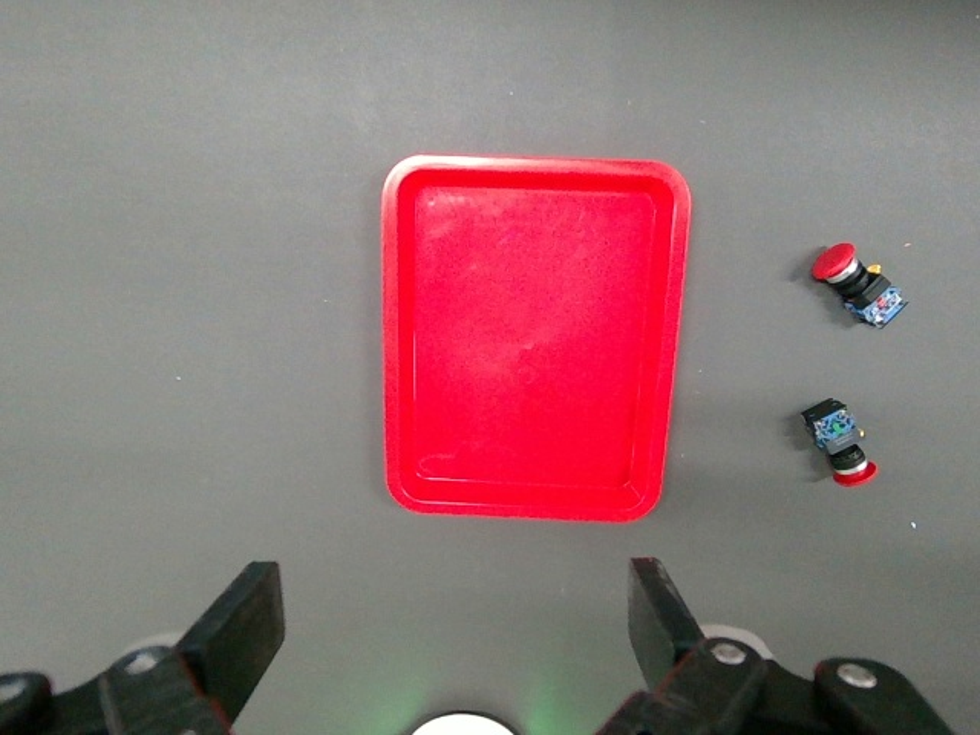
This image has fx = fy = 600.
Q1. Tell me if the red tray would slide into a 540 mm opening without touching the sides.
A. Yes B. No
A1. A. Yes

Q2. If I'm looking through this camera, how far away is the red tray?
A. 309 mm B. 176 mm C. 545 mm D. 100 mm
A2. C. 545 mm

